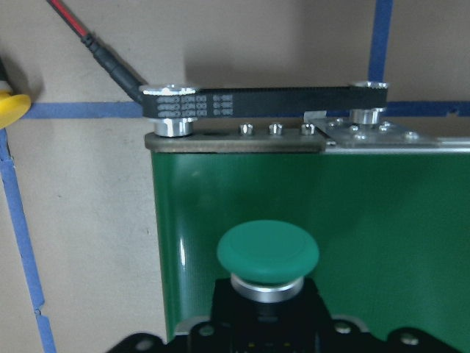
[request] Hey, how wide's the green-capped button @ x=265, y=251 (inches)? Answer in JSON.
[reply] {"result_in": 1.7}
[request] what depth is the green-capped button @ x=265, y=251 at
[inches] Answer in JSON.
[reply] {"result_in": 5.5}
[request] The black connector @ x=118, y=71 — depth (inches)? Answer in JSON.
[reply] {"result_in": 8.0}
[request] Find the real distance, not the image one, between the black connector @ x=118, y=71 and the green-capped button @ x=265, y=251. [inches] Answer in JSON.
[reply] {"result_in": 5.5}
